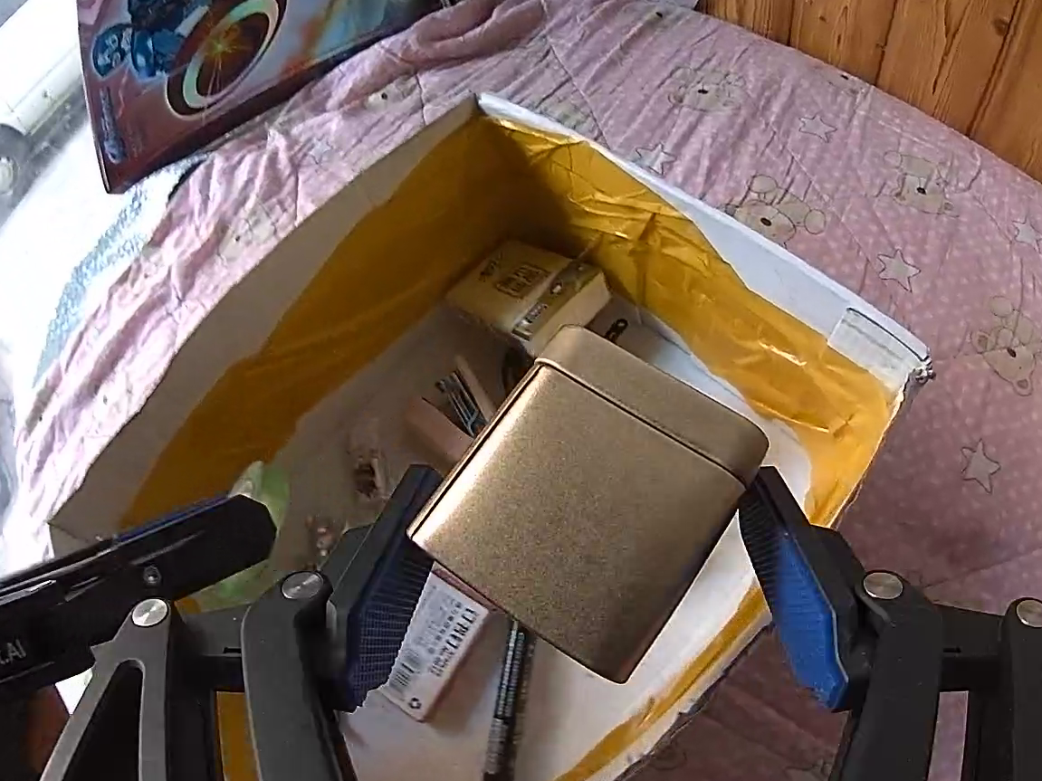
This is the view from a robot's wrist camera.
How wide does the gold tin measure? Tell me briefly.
Something like 4.4 centimetres.
